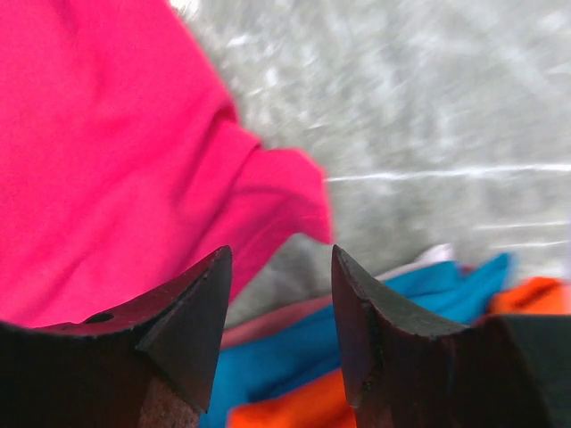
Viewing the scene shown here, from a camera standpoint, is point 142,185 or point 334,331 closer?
point 142,185

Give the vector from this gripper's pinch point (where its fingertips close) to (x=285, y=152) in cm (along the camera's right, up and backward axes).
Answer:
(0.2, 4.8, -2.3)

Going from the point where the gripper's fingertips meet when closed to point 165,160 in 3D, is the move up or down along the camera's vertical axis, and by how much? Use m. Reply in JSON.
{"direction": "up", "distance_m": 0.041}

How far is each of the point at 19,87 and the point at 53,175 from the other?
1.55 inches

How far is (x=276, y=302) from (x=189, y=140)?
0.408ft

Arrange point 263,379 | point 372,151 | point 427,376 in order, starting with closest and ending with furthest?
1. point 427,376
2. point 263,379
3. point 372,151

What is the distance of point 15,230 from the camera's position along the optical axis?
0.552ft

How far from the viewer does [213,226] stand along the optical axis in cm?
17.8

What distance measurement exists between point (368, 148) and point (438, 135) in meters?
0.047

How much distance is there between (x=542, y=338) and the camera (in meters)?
0.032

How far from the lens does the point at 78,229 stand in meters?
0.165

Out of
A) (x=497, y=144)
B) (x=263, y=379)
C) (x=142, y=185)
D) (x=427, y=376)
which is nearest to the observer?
(x=427, y=376)

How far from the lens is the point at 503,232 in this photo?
0.259 meters

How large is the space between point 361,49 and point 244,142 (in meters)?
0.083

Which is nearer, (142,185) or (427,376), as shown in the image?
(427,376)

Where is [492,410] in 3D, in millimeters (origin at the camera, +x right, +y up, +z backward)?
(20, -20, -35)

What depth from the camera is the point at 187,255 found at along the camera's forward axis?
0.177 meters

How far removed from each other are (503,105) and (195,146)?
0.192 m

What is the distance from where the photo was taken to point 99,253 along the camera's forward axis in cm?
16.9

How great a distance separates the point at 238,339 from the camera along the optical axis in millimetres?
205

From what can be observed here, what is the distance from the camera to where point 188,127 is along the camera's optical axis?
153 mm

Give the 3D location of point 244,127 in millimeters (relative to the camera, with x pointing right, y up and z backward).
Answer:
(-25, 45, -186)

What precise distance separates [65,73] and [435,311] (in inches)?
8.38

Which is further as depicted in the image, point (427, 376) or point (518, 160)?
point (518, 160)

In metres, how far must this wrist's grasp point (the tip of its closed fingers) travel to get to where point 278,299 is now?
0.090

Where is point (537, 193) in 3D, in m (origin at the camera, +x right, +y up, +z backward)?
(0.179, 0.014, -0.253)

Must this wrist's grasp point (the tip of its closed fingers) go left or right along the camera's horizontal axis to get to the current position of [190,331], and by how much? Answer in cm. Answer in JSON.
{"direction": "left", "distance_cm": 2.1}
